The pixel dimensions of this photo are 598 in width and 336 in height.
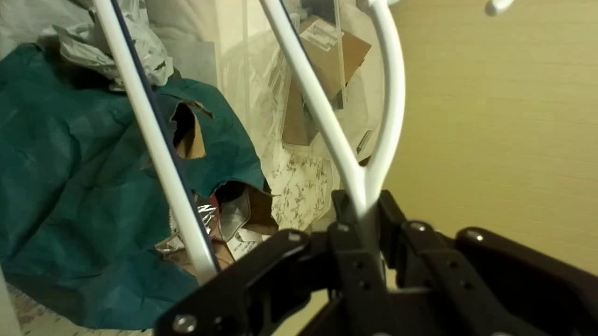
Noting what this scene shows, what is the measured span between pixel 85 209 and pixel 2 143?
12.0 cm

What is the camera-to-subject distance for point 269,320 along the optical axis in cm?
10.5

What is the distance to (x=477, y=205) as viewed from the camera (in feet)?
4.916

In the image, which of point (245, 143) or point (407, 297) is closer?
point (407, 297)

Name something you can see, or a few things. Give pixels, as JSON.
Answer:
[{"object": "white clothes hanger", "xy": [361, 183]}]

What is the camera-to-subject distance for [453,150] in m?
1.450

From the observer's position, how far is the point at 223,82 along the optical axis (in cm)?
58.8

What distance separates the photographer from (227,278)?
0.321ft

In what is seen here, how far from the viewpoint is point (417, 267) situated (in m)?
0.110

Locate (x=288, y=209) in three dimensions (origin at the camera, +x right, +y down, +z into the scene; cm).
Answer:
(-4.6, 14.6, 126.5)

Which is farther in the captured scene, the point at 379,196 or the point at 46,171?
the point at 46,171

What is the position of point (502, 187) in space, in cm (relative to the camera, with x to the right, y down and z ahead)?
(83.7, 7.3, 142.6)

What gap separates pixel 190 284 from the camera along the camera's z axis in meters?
0.410

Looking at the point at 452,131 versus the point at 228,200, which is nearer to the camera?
the point at 228,200

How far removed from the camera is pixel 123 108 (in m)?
0.362

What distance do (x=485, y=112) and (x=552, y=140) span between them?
0.830 feet

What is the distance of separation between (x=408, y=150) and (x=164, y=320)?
1547 mm

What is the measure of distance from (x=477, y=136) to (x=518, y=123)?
148mm
